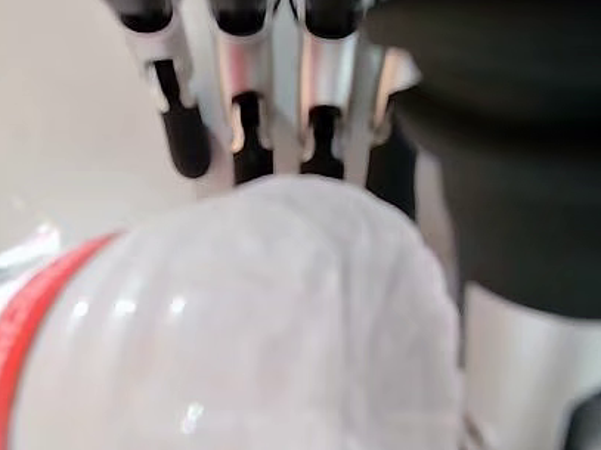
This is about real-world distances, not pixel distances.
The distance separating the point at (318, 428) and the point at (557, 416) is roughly 3.5 centimeters.
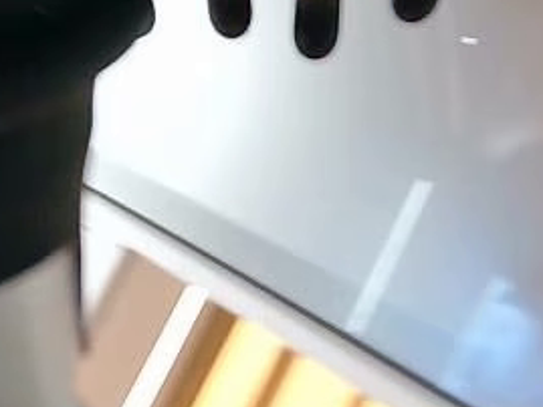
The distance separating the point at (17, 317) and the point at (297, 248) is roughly 46.8 centimeters.
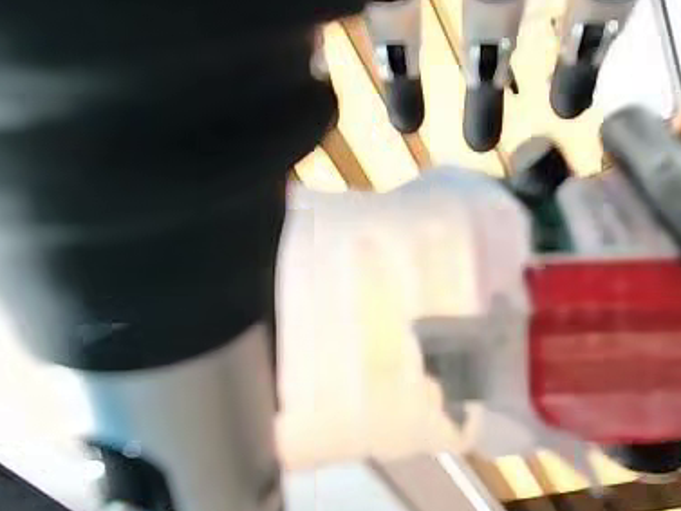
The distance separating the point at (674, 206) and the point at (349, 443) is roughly 9.5 centimeters.
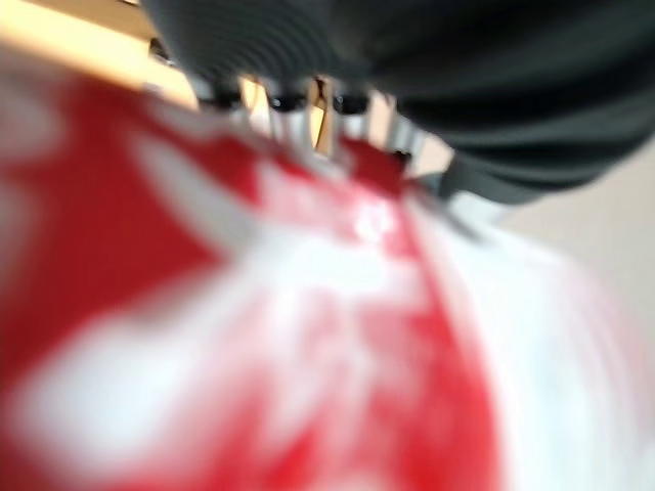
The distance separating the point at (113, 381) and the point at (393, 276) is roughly 9.5 centimeters.
